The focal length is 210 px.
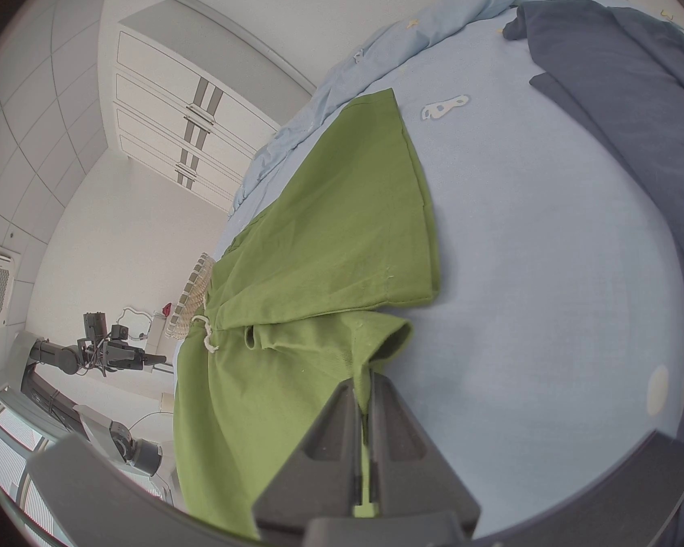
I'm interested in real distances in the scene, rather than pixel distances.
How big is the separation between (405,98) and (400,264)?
25.7cm

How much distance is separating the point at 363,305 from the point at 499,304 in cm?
6.2

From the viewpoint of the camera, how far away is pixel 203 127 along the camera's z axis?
46.41 inches

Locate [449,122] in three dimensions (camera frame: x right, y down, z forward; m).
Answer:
(0.088, -0.127, 0.138)

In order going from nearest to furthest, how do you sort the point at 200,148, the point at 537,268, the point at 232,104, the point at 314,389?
1. the point at 537,268
2. the point at 314,389
3. the point at 232,104
4. the point at 200,148

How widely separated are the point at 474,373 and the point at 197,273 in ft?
1.883

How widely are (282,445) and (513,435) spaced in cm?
12.9

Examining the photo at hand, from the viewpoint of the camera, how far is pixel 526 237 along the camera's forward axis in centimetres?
7.1

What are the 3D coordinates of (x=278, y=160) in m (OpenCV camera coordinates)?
(-0.240, -0.414, 0.705)

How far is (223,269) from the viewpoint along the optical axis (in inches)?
14.20

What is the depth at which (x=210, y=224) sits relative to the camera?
2363mm

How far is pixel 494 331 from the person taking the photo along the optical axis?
69 millimetres

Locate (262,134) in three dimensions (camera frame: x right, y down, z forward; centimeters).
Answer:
(-54.9, -92.6, 120.9)

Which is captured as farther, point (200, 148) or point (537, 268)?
point (200, 148)

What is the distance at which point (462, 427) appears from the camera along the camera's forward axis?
0.202 feet

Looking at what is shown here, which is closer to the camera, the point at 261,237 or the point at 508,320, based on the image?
the point at 508,320

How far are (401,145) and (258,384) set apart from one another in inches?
9.54

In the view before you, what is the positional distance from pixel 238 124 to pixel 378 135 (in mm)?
1461

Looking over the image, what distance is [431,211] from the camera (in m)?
0.115

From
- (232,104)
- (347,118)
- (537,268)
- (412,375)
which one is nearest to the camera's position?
(537,268)

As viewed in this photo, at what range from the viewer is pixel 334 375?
101mm

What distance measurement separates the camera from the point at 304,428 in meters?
0.106

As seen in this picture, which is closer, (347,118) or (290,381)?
(290,381)
